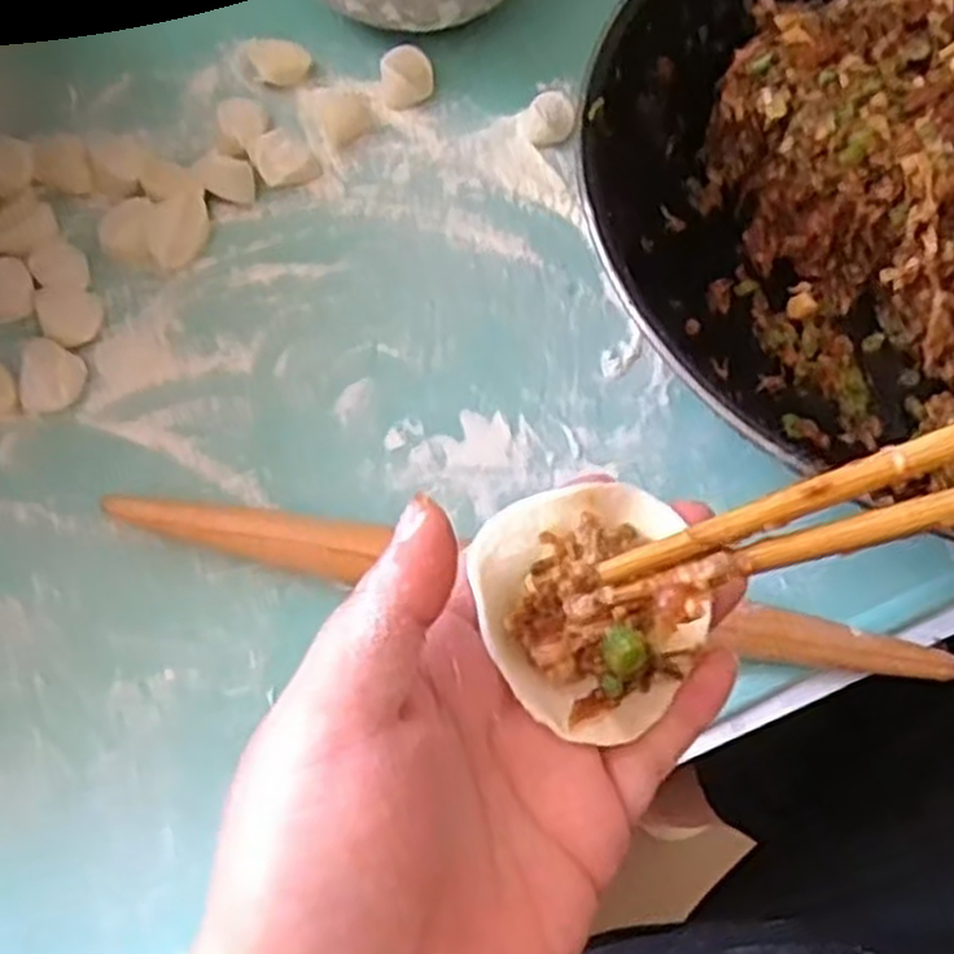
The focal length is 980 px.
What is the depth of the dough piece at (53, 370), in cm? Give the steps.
Edge pixels: (44, 337), (44, 414)
Real size ≈ 3.2 cm
Size in the image = 414 − 337 = 77 px
Distance = focal length × real size ÷ size in the image = 980 × 3.2 ÷ 77 = 40.7 cm
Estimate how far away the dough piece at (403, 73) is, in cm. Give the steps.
Edge pixels: (407, 44), (407, 109)
Real size ≈ 3.2 cm
Size in the image = 109 − 44 = 65 px
Distance = focal length × real size ÷ size in the image = 980 × 3.2 ÷ 65 = 48.2 cm
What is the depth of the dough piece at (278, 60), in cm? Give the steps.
Edge pixels: (246, 59), (312, 59)
Real size ≈ 3.3 cm
Size in the image = 312 − 246 = 66 px
Distance = focal length × real size ÷ size in the image = 980 × 3.3 ÷ 66 = 49.0 cm
